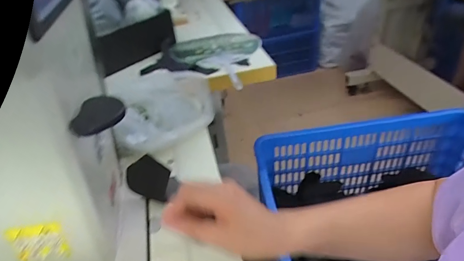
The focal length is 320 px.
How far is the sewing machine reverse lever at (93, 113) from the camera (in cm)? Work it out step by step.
Edges: (68, 128), (122, 102)
True size ≈ 5.6 cm
Size in the image = sqrt((122 - 68)^2 + (128 - 102)^2) = 60 px
Distance = focal length * true size / size in the image = 320 * 5.6 / 60 = 29.9 cm
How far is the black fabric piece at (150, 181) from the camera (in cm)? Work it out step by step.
Edges: (148, 154), (148, 199)
True size ≈ 6.4 cm
Size in the image = 199 - 154 = 45 px
Distance = focal length * true size / size in the image = 320 * 6.4 / 45 = 45.5 cm
